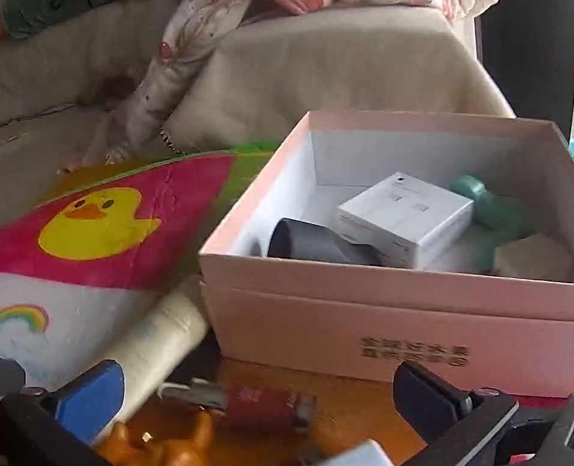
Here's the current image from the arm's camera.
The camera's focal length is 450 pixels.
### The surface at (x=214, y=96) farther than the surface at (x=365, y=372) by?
9.7 inches

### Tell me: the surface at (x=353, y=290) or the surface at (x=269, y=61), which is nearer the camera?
The surface at (x=353, y=290)

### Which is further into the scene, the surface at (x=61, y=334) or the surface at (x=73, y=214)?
The surface at (x=73, y=214)

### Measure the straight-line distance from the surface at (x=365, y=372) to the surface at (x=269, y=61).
13.2 inches

